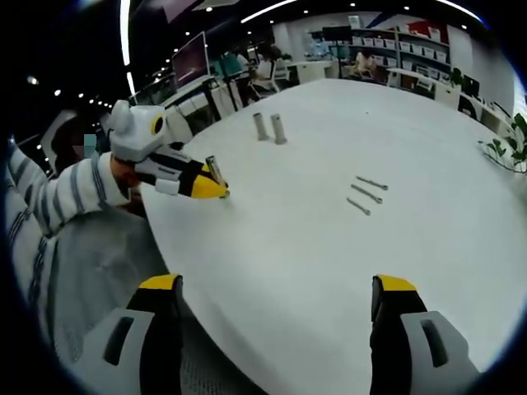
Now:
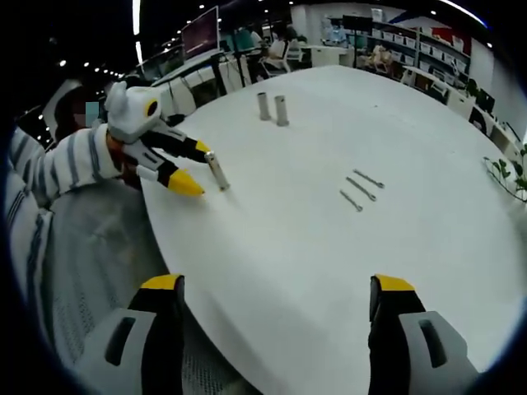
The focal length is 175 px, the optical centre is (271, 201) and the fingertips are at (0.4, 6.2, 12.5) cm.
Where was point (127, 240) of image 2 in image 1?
[134, 267]
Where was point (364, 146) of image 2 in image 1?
[362, 152]
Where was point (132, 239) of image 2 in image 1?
[139, 266]
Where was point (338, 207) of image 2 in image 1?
[344, 213]
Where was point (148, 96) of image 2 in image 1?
[153, 113]
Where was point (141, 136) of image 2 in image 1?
[149, 154]
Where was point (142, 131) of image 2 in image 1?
[149, 149]
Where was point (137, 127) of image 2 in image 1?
[145, 145]
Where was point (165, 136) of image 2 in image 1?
[171, 158]
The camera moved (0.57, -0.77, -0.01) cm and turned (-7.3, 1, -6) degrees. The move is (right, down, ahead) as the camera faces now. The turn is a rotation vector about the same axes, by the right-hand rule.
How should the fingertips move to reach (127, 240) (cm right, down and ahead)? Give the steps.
Match in image 1: (134, 267)
Lens distortion: too large to triangulate
Depth by eye ≈ 18.9 cm
Right of the camera ≈ -21.6 cm
Down from the camera ≈ 5.9 cm
Offset = (right, down, depth) − fingertips = (-21.6, 5.9, 18.9) − (0.4, 6.2, 12.5) = (-22.0, -0.3, 6.4) cm
Would the fingertips close on that exact spot? no
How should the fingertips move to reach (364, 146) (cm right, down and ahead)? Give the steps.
Match in image 1: (362, 152)
Lens distortion: too large to triangulate
Depth by eye ≈ 27.0 cm
Right of the camera ≈ 16.5 cm
Down from the camera ≈ -9.9 cm
Offset = (right, down, depth) − fingertips = (16.5, -9.9, 27.0) − (0.4, 6.2, 12.5) = (16.1, -16.1, 14.5) cm
Would the fingertips close on that exact spot? no
